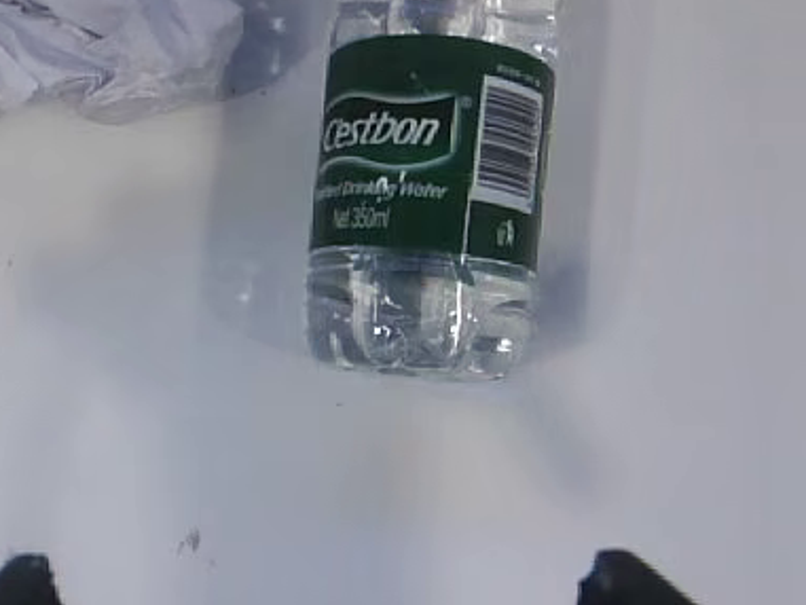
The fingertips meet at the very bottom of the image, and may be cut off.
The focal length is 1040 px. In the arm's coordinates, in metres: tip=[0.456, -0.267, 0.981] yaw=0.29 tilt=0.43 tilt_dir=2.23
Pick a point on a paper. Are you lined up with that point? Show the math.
Paper: pixel (20, 3)
Where the gripper would land: (405, 429)
Gap right in the image ≈ -0.107 m
Gap up in the image ≈ 0.124 m
Image right, in the arm's axes = (cos(yaw), sin(yaw)) = (cos(0.29), sin(0.29)) = (0.958, 0.286)
Image up, in the arm's axes = (-sin(yaw), cos(yaw)) = (-0.286, 0.958)
Move = gap right · image right + gap up · image up = -0.107 · (0.958, 0.286) + 0.124 · (-0.286, 0.958) = (-0.138, 0.088) m
Target = tip + move = (0.456, -0.267) + (-0.138, 0.088) = (0.318, -0.179) m
Length of the move = √((-0.138)² + 0.088²) = 0.164 m
Lined up (within 0.02 m)? 0.164 ≥ 0.02, so no
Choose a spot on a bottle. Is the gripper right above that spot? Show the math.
Bottle: pixel (438, 94)
Where the gripper would land: (405, 429)
Gap right in the image ≈ 0.012 m
Gap up in the image ≈ 0.088 m
Image right, in the arm's axes = (cos(yaw), sin(yaw)) = (cos(0.29), sin(0.29)) = (0.958, 0.286)
Image up, in the arm's axes = (-sin(yaw), cos(yaw)) = (-0.286, 0.958)
Move = gap right · image right + gap up · image up = 0.012 · (0.958, 0.286) + 0.088 · (-0.286, 0.958) = (-0.014, 0.088) m
Target = tip + move = (0.456, -0.267) + (-0.014, 0.088) = (0.442, -0.179) m
Length of the move = √((-0.014)² + 0.088²) = 0.089 m
Lined up (within 0.02 m)? 0.089 ≥ 0.02, so no
